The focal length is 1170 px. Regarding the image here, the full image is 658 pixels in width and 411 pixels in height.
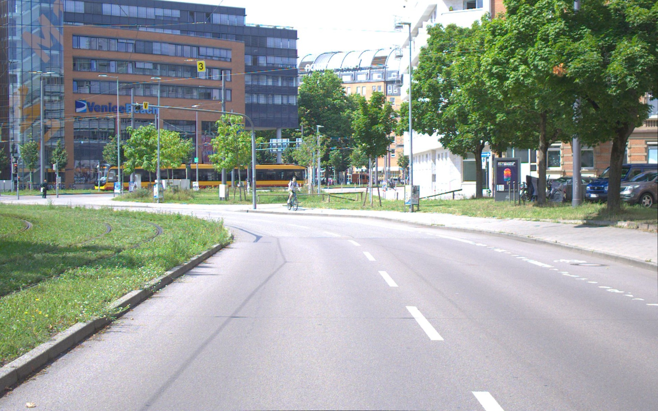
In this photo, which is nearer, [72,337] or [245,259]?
[72,337]

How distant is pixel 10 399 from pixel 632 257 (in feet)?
59.4

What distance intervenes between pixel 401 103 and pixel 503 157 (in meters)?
18.0

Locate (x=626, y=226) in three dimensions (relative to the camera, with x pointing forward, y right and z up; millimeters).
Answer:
(33273, 8494, -724)

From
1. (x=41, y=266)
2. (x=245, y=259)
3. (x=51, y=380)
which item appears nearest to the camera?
(x=51, y=380)

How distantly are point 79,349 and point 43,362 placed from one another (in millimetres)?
1046

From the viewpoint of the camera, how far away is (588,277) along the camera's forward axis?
1912 centimetres

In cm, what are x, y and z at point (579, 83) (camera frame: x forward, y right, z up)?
(3505, 754, 349)

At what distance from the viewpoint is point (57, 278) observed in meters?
15.3

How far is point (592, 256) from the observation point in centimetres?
2512

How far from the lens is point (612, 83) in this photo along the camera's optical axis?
116ft

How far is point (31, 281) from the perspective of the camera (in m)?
15.6

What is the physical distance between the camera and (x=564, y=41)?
33616mm

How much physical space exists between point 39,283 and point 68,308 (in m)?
3.14

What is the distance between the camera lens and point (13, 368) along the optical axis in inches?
333

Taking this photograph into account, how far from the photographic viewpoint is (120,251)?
21529mm

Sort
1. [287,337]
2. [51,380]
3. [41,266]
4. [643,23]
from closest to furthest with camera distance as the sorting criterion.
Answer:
[51,380]
[287,337]
[41,266]
[643,23]

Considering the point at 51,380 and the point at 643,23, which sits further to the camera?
the point at 643,23

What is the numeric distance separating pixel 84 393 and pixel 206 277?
9.66 metres

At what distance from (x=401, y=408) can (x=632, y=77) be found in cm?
2376

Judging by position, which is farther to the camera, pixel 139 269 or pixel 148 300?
pixel 139 269

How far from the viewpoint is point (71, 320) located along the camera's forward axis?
11128mm

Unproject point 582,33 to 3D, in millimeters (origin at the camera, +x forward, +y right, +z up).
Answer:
(33310, 7254, 4731)
